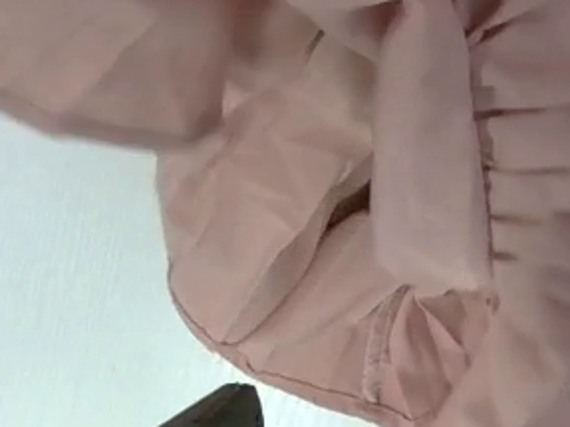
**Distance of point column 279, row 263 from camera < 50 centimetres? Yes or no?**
Yes

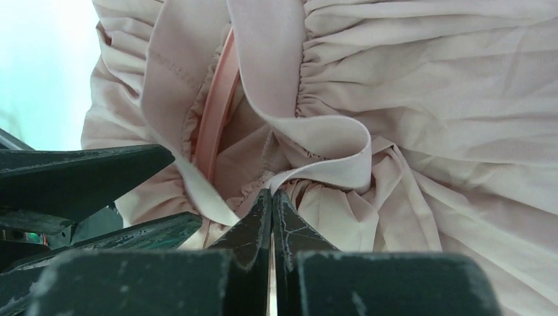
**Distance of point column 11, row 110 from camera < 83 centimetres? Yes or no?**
Yes

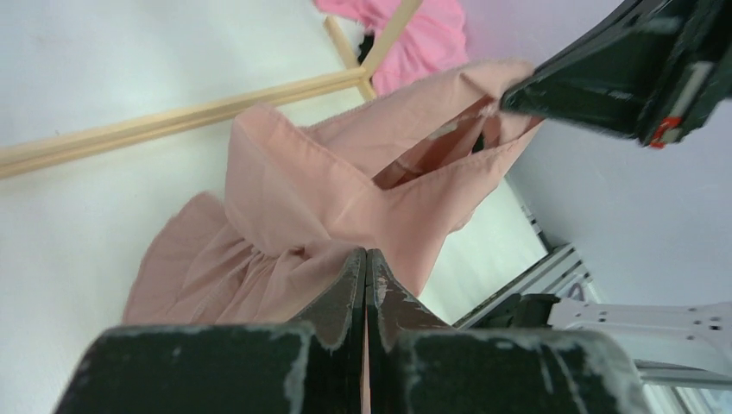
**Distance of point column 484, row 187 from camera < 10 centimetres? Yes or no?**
No

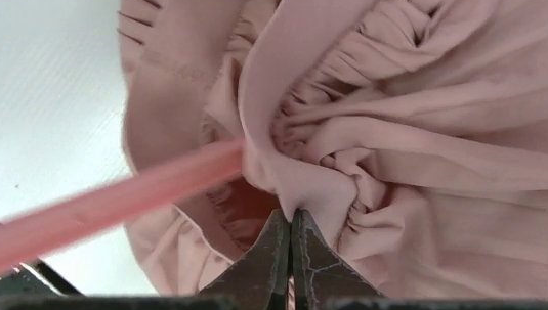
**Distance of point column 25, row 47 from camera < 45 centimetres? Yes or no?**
Yes

